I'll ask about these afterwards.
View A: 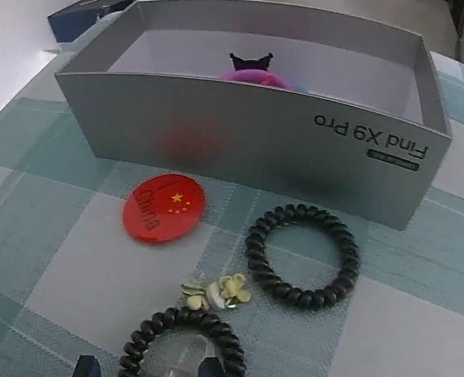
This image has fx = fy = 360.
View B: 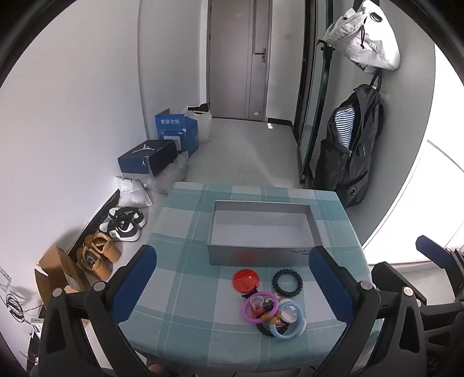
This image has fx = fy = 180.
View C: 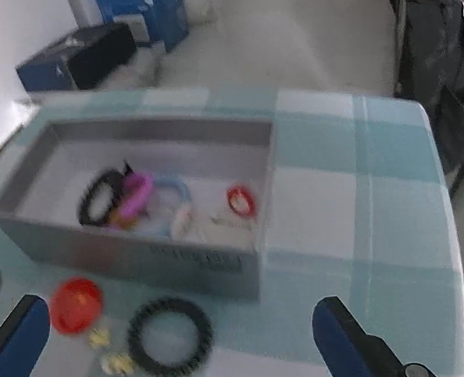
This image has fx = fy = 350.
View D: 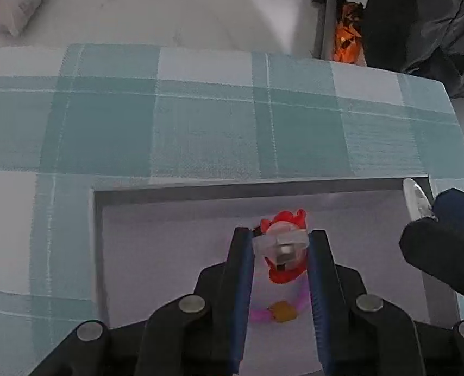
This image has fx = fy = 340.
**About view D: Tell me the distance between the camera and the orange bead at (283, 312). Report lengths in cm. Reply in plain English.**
The orange bead at (283, 312) appears at a camera distance of 17.3 cm.

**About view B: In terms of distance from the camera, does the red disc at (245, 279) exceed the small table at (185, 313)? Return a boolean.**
true

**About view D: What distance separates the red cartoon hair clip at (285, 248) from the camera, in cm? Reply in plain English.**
The estimated depth of the red cartoon hair clip at (285, 248) from the camera is 12.3 cm.

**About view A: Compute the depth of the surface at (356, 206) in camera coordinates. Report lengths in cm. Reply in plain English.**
Measured from the camera, the surface at (356, 206) is 16.8 cm away.

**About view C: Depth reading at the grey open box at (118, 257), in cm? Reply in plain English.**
The depth at the grey open box at (118, 257) is 19.1 cm.

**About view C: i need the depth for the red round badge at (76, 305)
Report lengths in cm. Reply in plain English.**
The red round badge at (76, 305) is at a depth of 20.4 cm.

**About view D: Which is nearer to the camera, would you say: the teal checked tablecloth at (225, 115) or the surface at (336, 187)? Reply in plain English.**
For the teal checked tablecloth at (225, 115) versus the surface at (336, 187), closer to the camera is the surface at (336, 187).

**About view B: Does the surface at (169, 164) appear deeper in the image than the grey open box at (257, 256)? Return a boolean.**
true

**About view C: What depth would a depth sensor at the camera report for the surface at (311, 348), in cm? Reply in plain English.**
The surface at (311, 348) lies at roughly 18.2 cm from the camera.

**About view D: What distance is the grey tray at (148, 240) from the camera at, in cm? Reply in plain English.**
The distance from the camera to the grey tray at (148, 240) is 18.7 cm.

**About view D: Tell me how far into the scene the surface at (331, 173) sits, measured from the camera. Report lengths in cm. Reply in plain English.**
The distance between the lens and the surface at (331, 173) is 23.2 cm.

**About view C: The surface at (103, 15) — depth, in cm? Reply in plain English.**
Along the camera's viewing axis, the surface at (103, 15) is 127.3 cm out.

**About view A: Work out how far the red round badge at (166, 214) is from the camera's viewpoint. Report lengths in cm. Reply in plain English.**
The distance between the camera and the red round badge at (166, 214) comes out to 17.0 cm.

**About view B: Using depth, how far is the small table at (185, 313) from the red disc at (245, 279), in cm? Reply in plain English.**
The direct distance between the small table at (185, 313) and the red disc at (245, 279) works out to 11.0 cm.

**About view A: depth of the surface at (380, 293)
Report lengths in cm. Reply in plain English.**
Looking through the camera, the surface at (380, 293) is about 14.6 cm away.

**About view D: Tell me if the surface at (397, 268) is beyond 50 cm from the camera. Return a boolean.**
false

